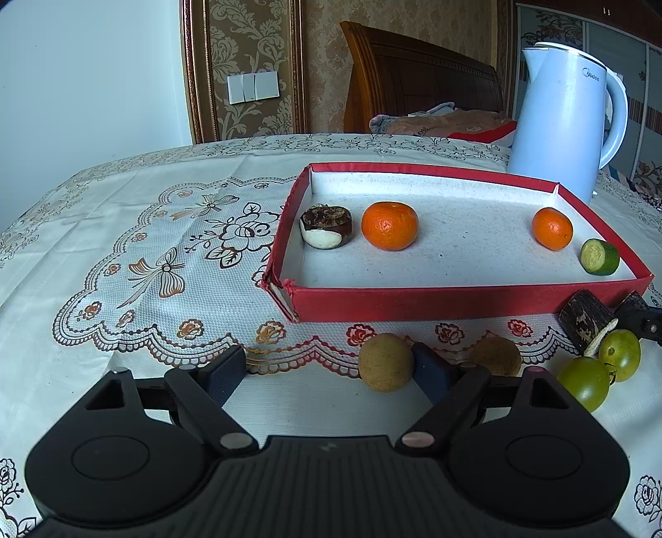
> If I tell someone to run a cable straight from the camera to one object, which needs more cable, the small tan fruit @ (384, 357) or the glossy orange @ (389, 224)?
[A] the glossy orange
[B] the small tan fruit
[A]
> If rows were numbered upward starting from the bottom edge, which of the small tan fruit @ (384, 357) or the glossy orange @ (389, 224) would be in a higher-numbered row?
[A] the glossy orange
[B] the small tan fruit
[A]
